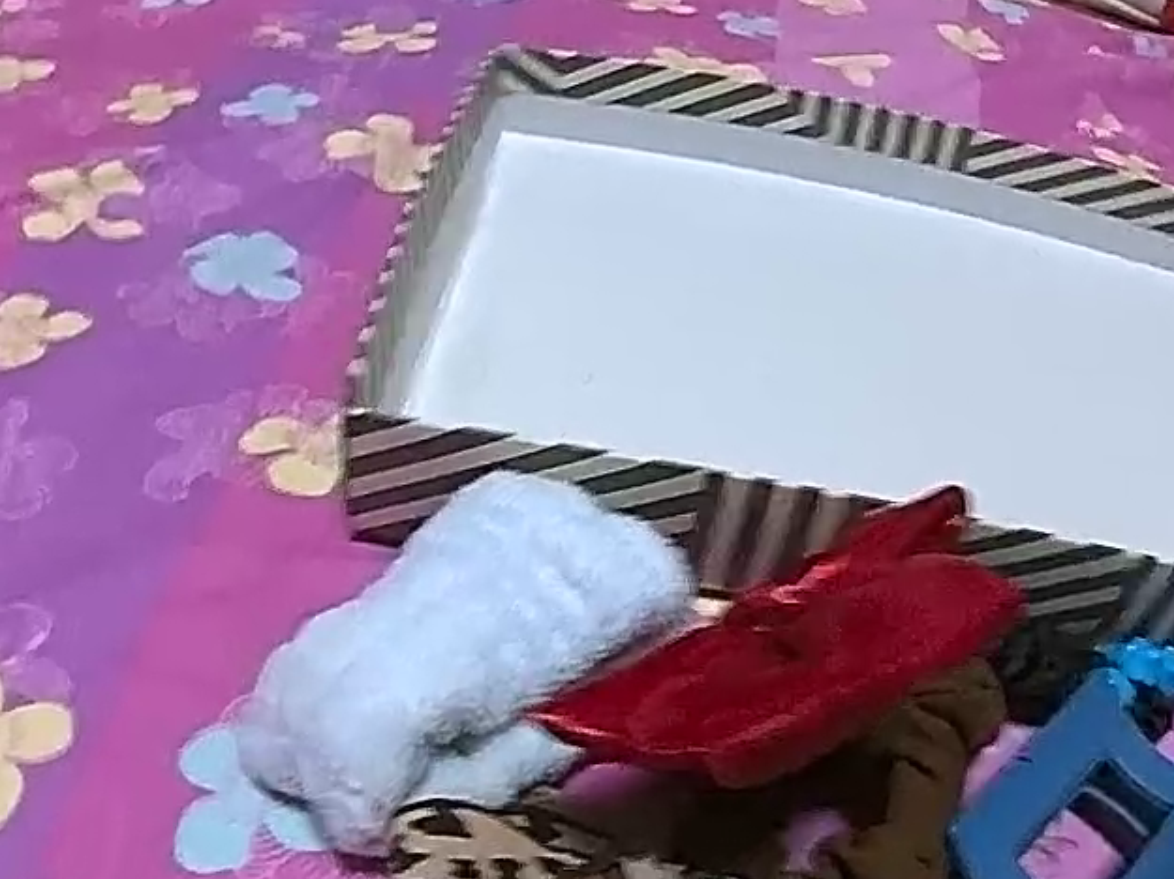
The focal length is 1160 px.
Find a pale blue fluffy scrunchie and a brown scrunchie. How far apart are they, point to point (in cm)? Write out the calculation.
Pale blue fluffy scrunchie: pixel (468, 645), depth ≈ 20.4 cm
Brown scrunchie: pixel (900, 776), depth ≈ 19.3 cm
Offset in the image plane ≈ 8.1 cm
Depth offset = 20.4 - 19.3 = 1.1 cm
Distance = √(offset in the image plane² + depth offset²) = √(8.1² + 1.1²) = 8.2 cm
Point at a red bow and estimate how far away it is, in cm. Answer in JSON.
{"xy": [806, 645], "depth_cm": 15.5}
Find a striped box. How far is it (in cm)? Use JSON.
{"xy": [757, 524], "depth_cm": 24.1}
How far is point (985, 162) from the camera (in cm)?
37.8
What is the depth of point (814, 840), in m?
0.198
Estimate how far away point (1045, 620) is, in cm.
24.1
